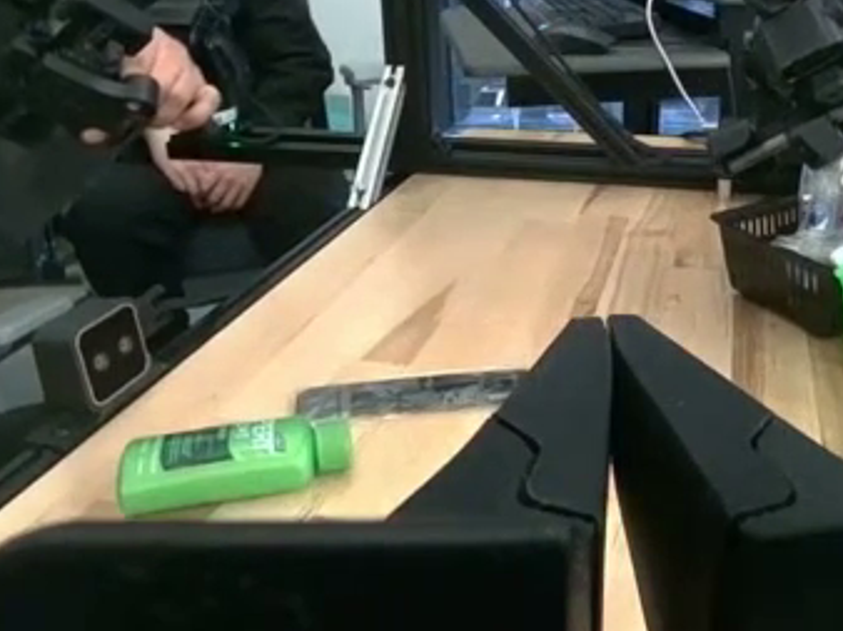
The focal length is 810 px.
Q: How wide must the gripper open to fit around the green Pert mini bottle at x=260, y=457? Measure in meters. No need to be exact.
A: I'd put it at 0.03 m.
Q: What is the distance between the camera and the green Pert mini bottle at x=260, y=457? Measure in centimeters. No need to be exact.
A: It's 36 cm away.
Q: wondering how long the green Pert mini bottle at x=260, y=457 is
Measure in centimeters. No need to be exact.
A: I'd say 10 cm.
